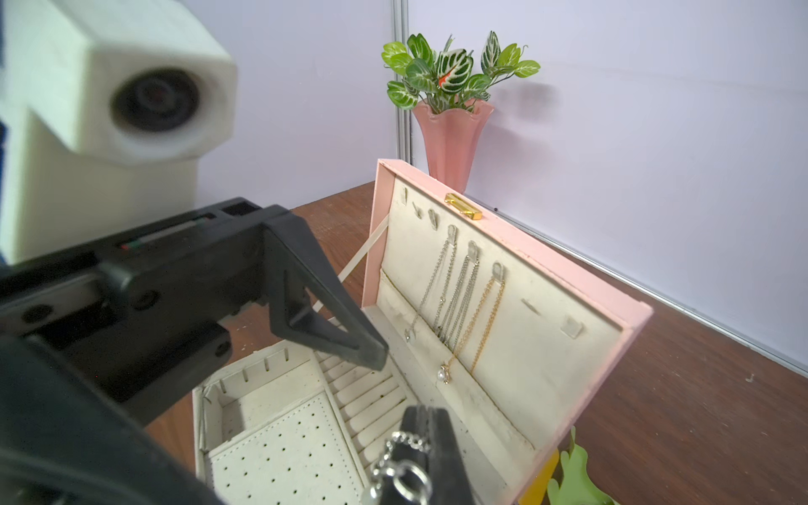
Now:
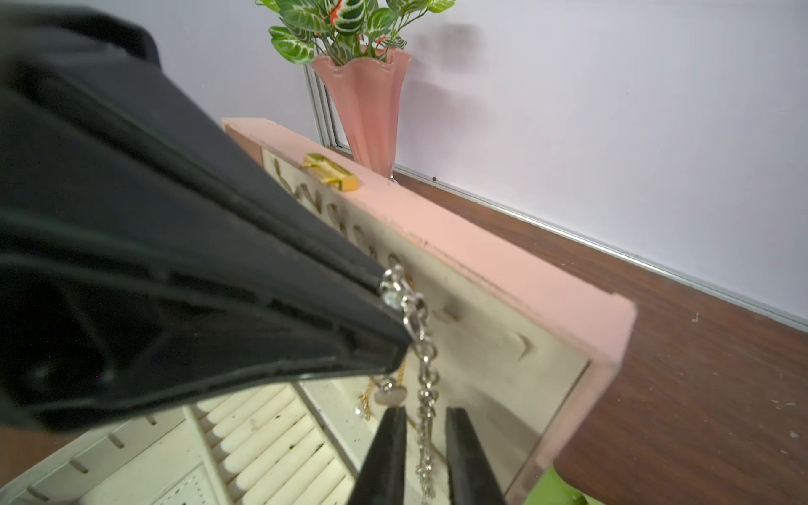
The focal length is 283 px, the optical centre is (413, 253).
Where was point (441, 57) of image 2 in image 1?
[518, 108]
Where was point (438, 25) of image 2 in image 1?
[519, 83]
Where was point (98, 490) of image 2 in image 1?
[250, 396]
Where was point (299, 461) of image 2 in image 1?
[387, 407]
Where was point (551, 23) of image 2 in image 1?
[624, 91]
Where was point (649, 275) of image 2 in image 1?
[704, 330]
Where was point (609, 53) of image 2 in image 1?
[677, 122]
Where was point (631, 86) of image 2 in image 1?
[697, 152]
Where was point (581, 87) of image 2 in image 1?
[648, 148]
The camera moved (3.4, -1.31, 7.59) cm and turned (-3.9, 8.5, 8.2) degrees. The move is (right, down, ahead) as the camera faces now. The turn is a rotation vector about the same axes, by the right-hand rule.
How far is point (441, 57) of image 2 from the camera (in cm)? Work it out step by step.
Same point in image 1: (518, 108)
Lens distortion: small, but non-square pixels can throw off triangulation
Depth by eye ≈ 48.5 cm
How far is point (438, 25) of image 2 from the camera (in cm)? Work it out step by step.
Same point in image 1: (519, 83)
Lens distortion: small, but non-square pixels can throw off triangulation
Depth by eye ≈ 46.6 cm
